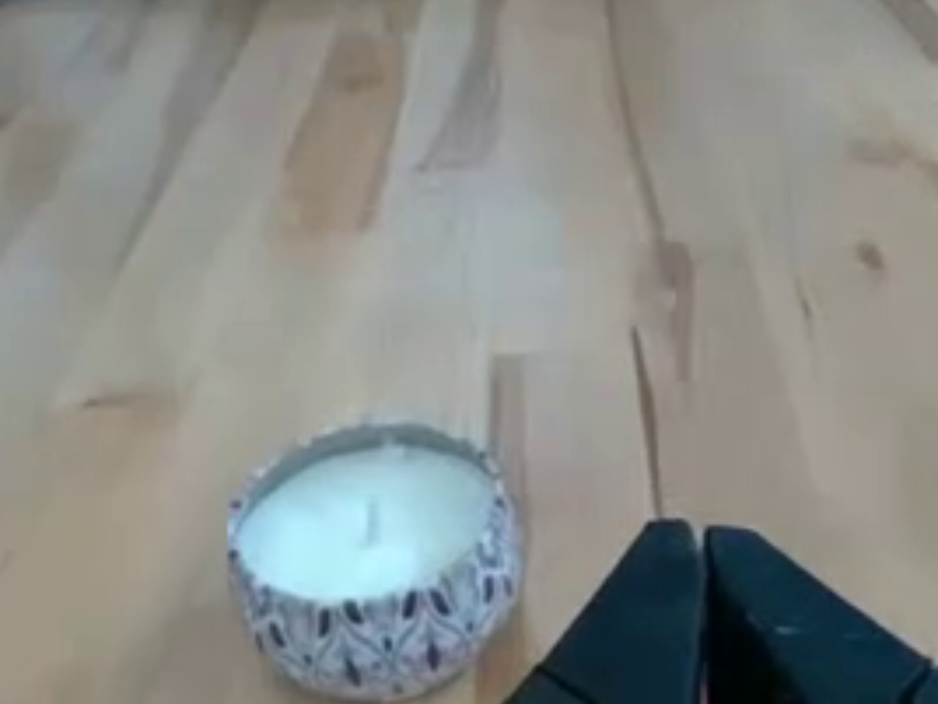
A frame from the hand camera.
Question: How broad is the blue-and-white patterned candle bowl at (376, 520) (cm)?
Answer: The blue-and-white patterned candle bowl at (376, 520): about 6cm.

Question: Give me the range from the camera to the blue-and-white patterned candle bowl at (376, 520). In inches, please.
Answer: 10in.

